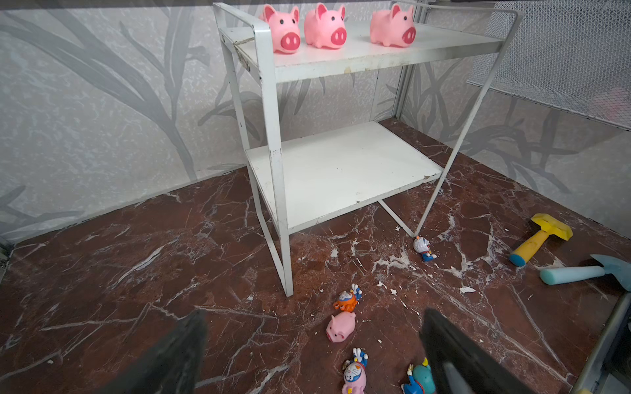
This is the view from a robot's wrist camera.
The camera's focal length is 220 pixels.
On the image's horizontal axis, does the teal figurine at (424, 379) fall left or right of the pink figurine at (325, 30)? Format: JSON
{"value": "right"}
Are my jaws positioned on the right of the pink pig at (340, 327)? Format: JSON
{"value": false}
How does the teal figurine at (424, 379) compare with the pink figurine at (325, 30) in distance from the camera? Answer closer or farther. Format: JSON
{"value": "farther"}
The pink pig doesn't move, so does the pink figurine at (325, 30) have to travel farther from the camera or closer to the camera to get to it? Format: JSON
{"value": "farther"}
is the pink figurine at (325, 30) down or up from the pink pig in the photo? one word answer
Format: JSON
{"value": "up"}
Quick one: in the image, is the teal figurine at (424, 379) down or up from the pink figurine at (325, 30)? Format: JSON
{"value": "down"}
